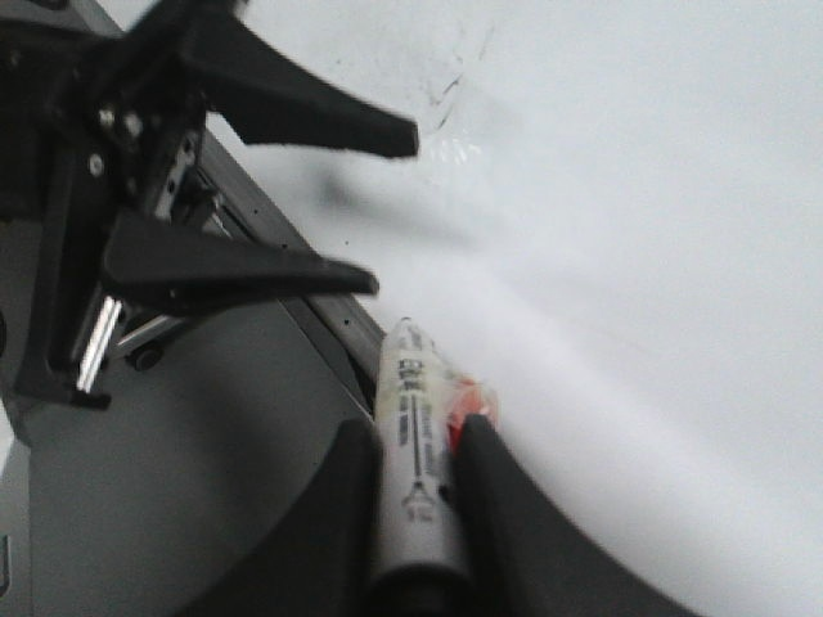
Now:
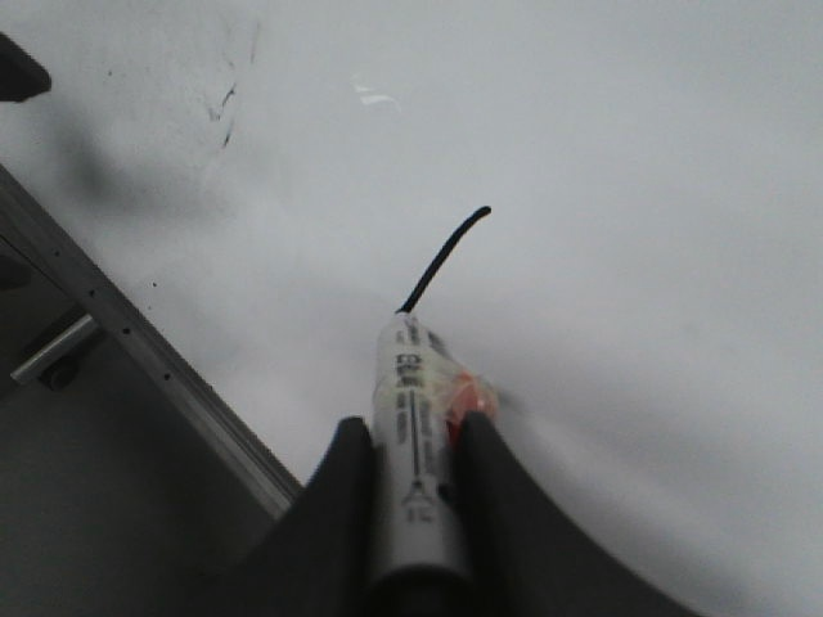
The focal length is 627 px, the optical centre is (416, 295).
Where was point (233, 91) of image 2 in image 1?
[457, 82]
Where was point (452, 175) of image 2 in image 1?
[663, 161]
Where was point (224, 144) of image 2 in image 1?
[439, 125]
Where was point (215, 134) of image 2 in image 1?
[432, 117]
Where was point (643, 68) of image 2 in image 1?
out of view
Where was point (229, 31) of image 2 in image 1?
[463, 31]
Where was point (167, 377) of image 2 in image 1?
[347, 322]
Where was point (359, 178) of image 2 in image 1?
[569, 159]
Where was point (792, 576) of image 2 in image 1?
out of view
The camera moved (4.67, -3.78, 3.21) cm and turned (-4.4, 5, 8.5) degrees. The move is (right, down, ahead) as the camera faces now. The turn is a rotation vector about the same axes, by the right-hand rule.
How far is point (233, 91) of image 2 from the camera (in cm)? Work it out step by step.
In image 1: (457, 82)
Lens distortion: small
With the camera's turn undone = (457, 82) rotated by (4.4, -5, -8.5) degrees = (366, 27)
Disparity in x = 366 - 233 = 133 px
Pixels from centre = 366 - 416 = -50 px
Depth = (focal length * move right - pixels from centre * move ahead) / disparity = (627 * 4.67 - (-50) * 3.21) / 133 = (2928.09 - (-160.5)) / 133 = 3088.59 / 133 = 23.2 cm
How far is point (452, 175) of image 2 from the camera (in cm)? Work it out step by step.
In image 1: (663, 161)
Lens distortion: small
With the camera's turn undone = (663, 161) rotated by (4.4, -5, -8.5) degrees = (581, 83)
Disparity in x = 581 - 452 = 129 px
Pixels from centre = 581 - 416 = 165 px
Depth = (focal length * move right - pixels from centre * move ahead) / disparity = (627 * 4.67 - 165 * 3.21) / 129 = (2928.09 - 529.65) / 129 = 2398.44 / 129 = 18.6 cm
